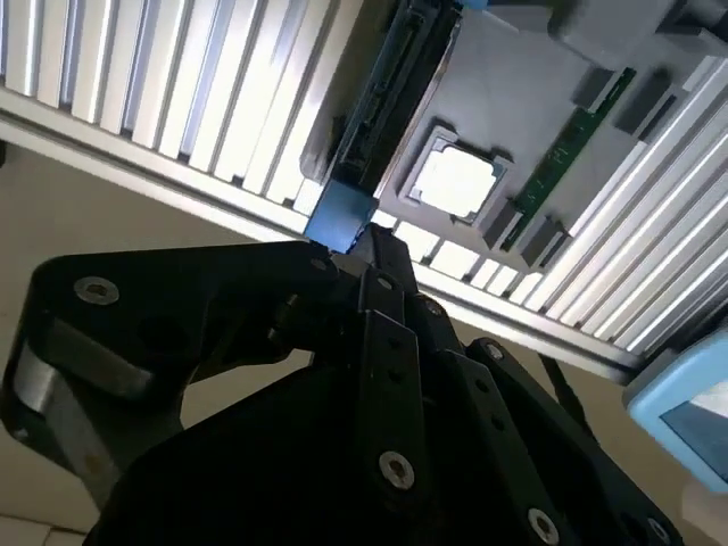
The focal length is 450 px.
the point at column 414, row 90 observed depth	6.0 in
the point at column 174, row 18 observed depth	10.8 in
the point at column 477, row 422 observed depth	3.3 in
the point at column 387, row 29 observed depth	10.7 in
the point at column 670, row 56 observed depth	10.8 in
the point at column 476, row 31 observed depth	10.8 in
